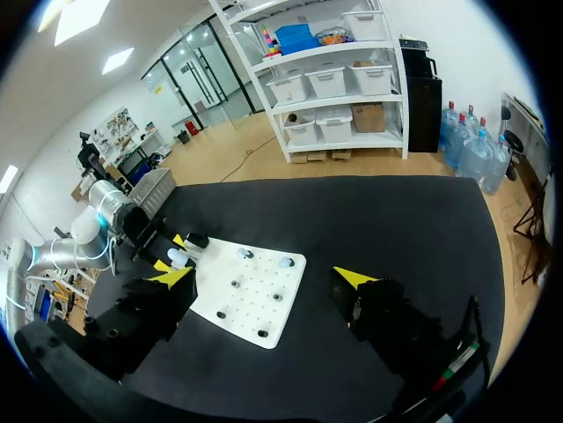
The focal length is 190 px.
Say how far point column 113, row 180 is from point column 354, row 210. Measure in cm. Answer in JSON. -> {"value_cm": 272.6}
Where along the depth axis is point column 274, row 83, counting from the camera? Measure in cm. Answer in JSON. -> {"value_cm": 125.3}
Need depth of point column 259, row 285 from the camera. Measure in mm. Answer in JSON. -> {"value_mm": 281}
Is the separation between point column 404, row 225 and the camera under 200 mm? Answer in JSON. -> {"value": false}
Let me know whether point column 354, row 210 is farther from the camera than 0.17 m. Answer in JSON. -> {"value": true}
